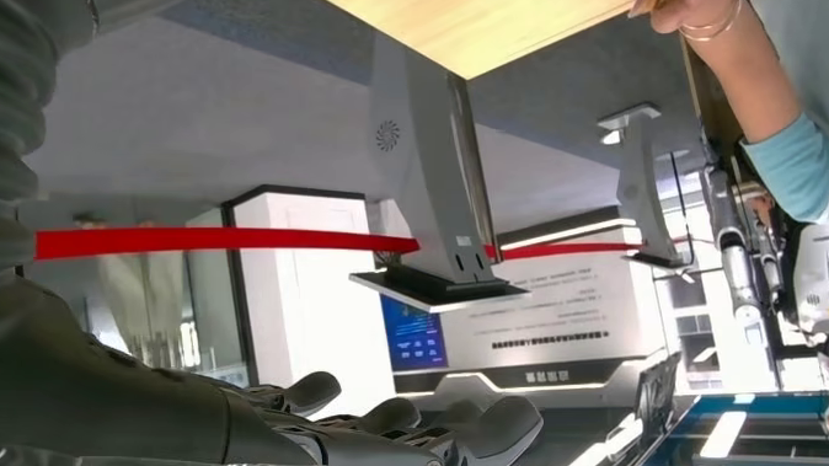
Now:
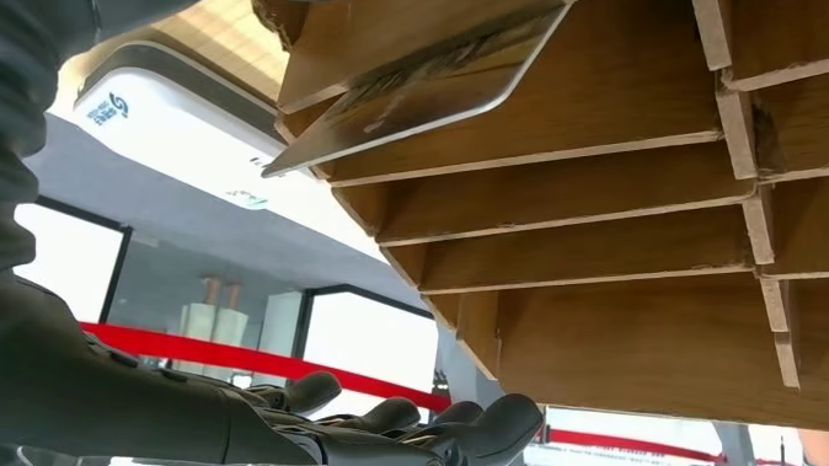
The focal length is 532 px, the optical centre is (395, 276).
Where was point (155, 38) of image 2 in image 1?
out of view
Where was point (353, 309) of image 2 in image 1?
[278, 209]
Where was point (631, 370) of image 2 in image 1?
out of view
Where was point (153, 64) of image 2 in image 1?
out of view
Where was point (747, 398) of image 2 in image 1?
out of view
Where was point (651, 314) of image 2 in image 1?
out of view
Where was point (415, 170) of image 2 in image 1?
out of view
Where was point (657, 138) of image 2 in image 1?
out of view
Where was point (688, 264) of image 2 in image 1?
out of view
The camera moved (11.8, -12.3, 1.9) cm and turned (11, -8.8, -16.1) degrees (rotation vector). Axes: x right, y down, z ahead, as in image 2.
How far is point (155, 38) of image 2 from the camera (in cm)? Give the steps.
Match in image 1: out of view, so can't triangulate
Depth by eye: about 24.2 cm
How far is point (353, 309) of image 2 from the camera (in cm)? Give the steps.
Match in image 1: (278, 209)
Lens distortion: small
With the camera's turn undone = (278, 209) rotated by (-11, 8.8, 16.1) degrees = (370, 293)
Disparity in x = 370 - 353 = 17 px
Pixels from centre = 370 - 395 = -25 px
Depth = (focal length * move right - pixels from centre * move ahead) / disparity = (532 * 11.8 - (-25) * 1.9) / 17 = (6277.6 - (-47.5)) / 17 = 6325.1 / 17 = 372.1 cm
